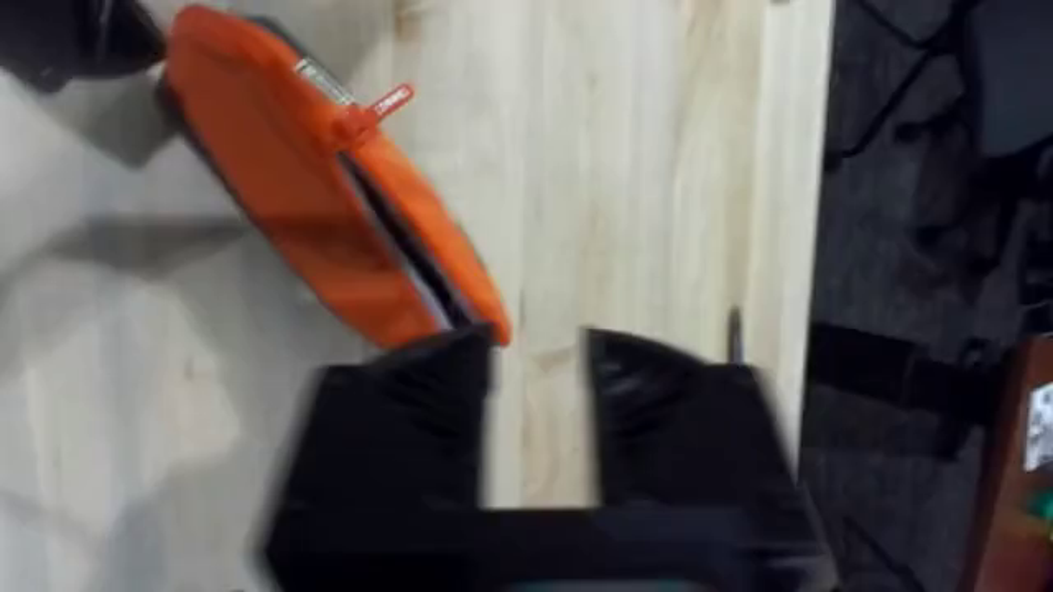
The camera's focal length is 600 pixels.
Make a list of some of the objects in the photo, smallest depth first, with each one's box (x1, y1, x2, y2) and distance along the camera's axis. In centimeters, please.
- orange zippered pouch: [163, 7, 512, 347]; 27.6 cm
- black office chair: [824, 0, 1053, 281]; 145.6 cm

